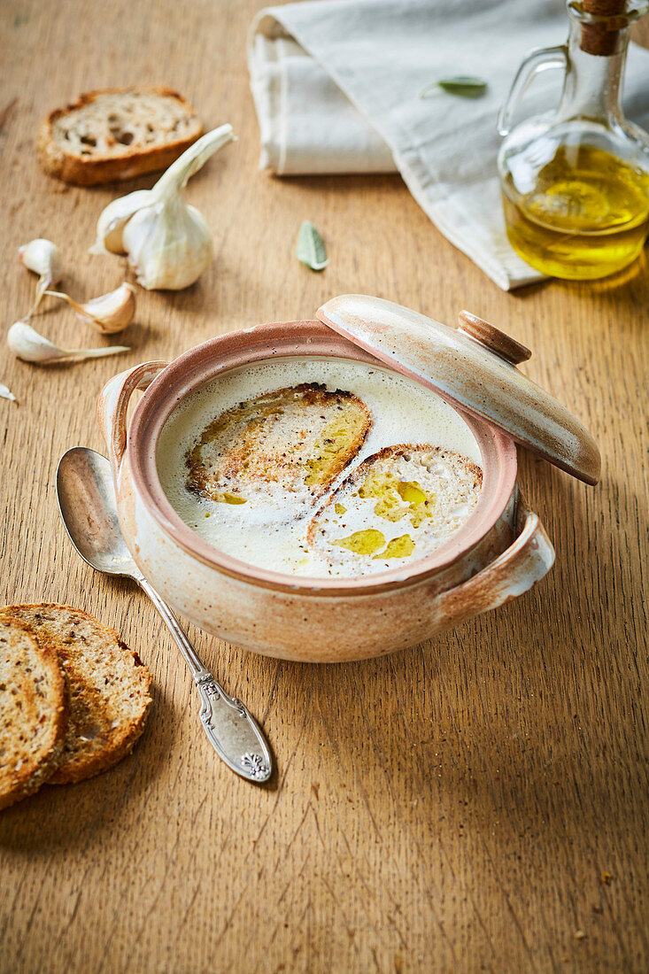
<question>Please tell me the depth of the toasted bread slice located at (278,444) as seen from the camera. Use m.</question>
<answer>~0.515 meters</answer>
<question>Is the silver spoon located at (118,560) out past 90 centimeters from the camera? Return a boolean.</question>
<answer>false</answer>
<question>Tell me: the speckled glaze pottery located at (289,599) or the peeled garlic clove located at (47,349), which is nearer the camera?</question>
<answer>the speckled glaze pottery</answer>
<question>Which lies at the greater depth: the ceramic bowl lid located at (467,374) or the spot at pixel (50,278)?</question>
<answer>the spot at pixel (50,278)</answer>
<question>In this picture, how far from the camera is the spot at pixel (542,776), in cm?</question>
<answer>~46.9 centimeters</answer>
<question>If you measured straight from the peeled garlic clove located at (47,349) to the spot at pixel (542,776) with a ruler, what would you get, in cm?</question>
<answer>~30.7 centimeters</answer>
